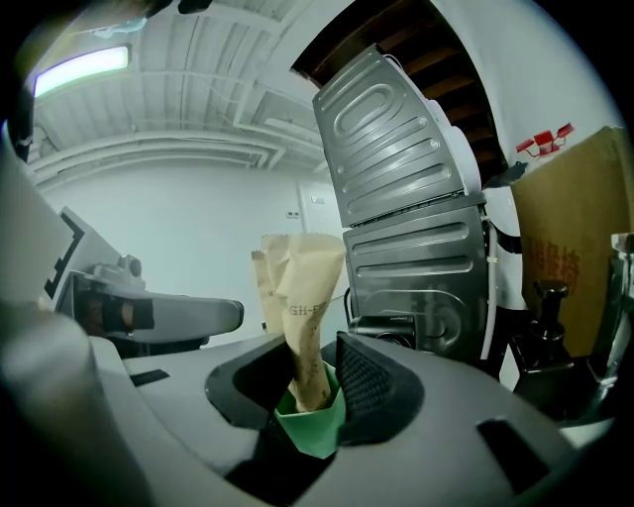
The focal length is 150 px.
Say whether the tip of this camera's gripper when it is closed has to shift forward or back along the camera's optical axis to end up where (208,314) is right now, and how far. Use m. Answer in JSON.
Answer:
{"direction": "back", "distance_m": 0.019}

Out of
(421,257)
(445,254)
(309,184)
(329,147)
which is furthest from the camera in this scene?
(309,184)

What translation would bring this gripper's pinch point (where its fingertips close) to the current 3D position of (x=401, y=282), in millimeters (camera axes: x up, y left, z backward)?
(-39, -293, -367)

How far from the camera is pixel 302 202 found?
2280mm

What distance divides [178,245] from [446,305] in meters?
2.086

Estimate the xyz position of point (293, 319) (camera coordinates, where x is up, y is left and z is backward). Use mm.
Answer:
(-35, 14, -80)

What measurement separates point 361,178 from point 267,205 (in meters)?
1.681

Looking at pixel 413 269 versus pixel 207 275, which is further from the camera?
pixel 207 275

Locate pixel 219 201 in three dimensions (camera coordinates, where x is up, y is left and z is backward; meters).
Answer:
(0.654, 1.184, -1.540)

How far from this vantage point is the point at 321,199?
2.533m

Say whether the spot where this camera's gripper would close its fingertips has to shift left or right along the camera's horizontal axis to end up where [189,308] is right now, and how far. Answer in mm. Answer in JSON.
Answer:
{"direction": "left", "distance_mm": 80}

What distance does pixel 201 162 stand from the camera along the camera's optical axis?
1.390 m

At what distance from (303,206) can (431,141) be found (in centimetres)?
208.6

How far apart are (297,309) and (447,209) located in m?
0.480

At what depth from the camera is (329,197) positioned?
8.731 ft

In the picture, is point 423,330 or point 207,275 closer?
point 423,330

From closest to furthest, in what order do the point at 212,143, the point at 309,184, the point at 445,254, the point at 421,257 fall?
the point at 445,254
the point at 421,257
the point at 212,143
the point at 309,184

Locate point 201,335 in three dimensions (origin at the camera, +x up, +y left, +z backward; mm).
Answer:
(-55, 81, -81)

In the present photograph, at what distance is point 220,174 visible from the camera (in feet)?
5.062

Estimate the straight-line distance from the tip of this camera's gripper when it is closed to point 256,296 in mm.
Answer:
1858

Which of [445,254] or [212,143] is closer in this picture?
[445,254]

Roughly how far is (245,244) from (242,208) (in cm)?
45.6

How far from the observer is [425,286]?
41.2 cm

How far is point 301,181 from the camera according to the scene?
2305 millimetres

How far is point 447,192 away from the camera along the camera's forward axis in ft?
1.068

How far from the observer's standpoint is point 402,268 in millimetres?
466

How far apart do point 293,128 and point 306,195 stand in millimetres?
1069
